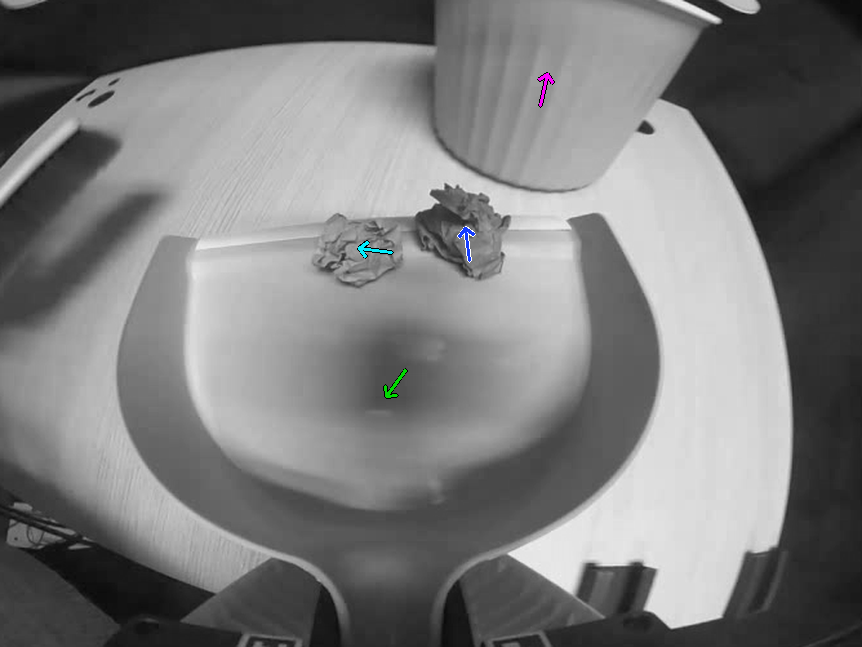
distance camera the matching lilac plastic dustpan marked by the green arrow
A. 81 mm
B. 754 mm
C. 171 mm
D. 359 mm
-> C
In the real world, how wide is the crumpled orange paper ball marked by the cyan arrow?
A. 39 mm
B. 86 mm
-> A
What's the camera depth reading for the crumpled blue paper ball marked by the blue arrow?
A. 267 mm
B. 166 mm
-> B
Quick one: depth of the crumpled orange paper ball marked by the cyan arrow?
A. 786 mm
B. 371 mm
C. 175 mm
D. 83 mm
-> C
